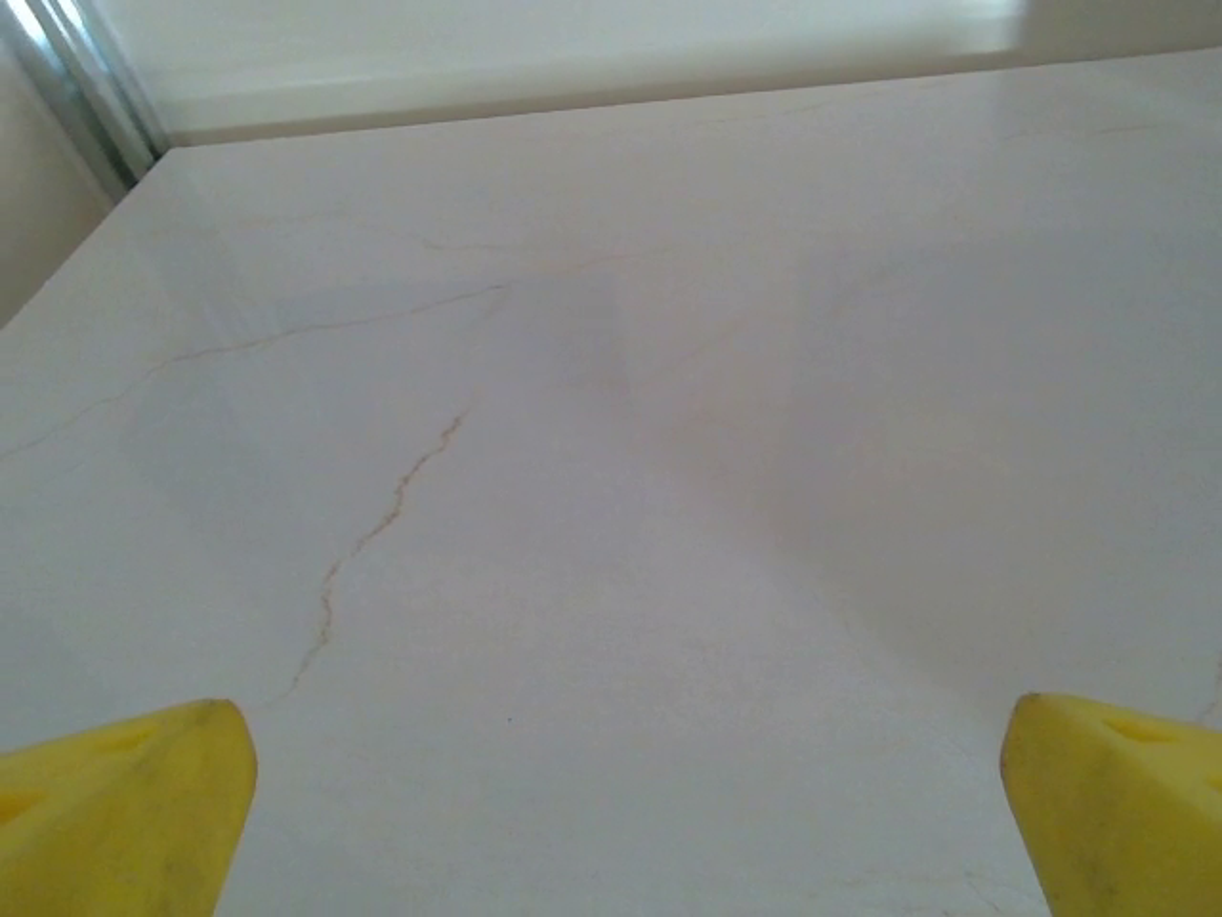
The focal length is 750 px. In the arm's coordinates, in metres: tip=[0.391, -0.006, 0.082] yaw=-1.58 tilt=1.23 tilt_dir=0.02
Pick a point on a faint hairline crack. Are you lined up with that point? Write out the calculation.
Faint hairline crack: at (373, 535)
Where the gripper would land if lowered straight down: (656, 893)
Gap right in the image ≈ -0.077 m
Gap up in the image ≈ 0.091 m
Image right, in the arm's axes = (cos(yaw), sin(yaw)) = (cos(-1.58), sin(-1.58)) = (-0.009, -1.000)
Image up, in the arm's axes = (-sin(yaw), cos(yaw)) = (1.000, -0.009)
Move = gap right × image right + gap up × image up = -0.077 × (-0.009, -1.000) + 0.091 × (1.000, -0.009) = (0.092, 0.076) m
Goal = tip + move = (0.391, -0.006) + (0.092, 0.076) = (0.483, 0.070) m
Length of the move = √(0.092² + 0.076²) = 0.119 m
Lined up (within 0.02 m)? 0.119 ≥ 0.02, so no
